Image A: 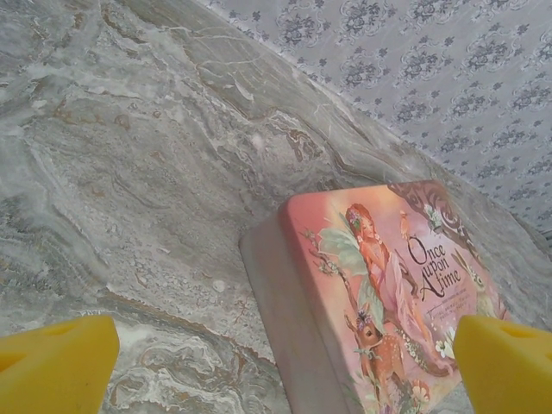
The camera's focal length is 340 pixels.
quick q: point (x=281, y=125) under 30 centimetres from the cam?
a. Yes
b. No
b.
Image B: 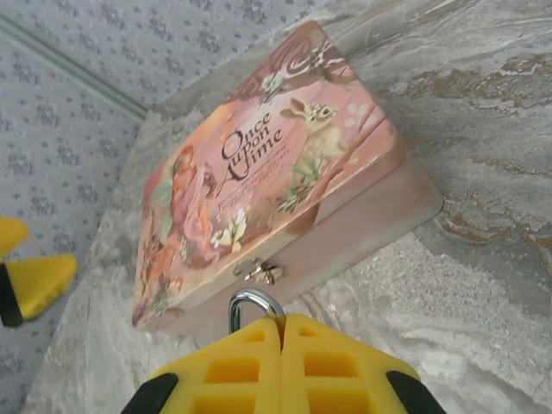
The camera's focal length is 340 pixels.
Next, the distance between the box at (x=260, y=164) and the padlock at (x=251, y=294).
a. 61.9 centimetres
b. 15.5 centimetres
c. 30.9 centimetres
b.
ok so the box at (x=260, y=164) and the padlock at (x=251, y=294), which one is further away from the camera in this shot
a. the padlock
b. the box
b.
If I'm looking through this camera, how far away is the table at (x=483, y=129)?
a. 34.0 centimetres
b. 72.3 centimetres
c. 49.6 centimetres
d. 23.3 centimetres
d.
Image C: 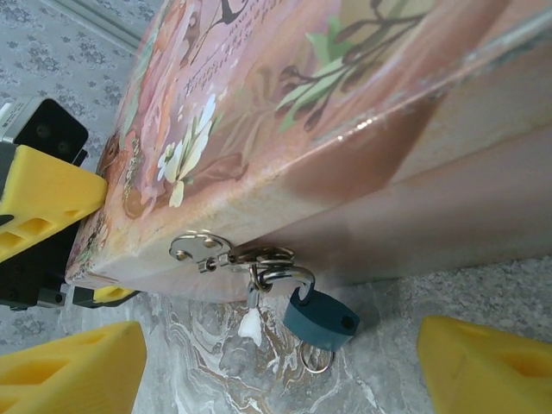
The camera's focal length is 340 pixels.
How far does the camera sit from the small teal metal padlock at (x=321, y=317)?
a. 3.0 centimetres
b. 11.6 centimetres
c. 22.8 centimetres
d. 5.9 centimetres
b.
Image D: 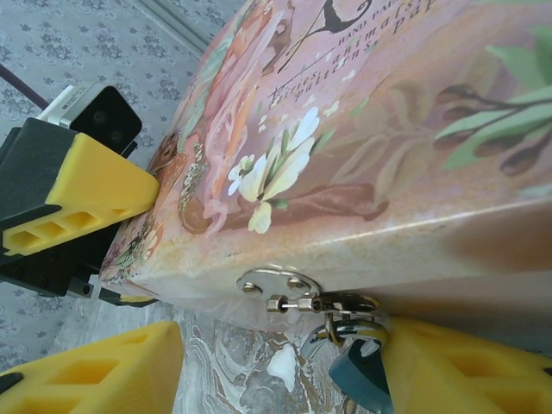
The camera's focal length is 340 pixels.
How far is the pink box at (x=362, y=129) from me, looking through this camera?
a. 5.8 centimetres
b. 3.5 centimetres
a.
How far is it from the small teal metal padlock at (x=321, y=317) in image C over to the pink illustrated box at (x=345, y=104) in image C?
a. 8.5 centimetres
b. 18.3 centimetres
a.
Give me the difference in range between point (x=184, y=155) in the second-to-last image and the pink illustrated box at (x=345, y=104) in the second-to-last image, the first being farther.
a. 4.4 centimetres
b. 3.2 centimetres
a.
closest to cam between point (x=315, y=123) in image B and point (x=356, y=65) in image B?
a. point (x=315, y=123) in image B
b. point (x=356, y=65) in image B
a.
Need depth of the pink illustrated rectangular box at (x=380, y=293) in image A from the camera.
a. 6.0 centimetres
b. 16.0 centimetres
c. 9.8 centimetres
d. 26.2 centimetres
d.
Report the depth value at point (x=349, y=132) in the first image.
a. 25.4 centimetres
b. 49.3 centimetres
b.
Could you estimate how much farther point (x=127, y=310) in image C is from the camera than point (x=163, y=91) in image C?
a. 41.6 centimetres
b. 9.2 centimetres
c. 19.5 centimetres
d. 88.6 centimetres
c.
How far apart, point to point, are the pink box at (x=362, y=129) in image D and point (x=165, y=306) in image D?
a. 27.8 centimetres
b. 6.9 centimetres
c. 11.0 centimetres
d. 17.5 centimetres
a.
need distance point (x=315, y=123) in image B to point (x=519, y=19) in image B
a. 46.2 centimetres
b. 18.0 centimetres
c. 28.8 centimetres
b.
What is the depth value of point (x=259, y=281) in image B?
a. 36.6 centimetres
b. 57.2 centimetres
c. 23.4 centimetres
c.
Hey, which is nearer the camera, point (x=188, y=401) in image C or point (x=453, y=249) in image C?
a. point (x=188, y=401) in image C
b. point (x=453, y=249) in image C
b.
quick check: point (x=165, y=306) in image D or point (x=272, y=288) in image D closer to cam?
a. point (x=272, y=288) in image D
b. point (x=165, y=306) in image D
a.
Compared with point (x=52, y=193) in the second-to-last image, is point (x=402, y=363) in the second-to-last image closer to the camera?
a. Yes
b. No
a.
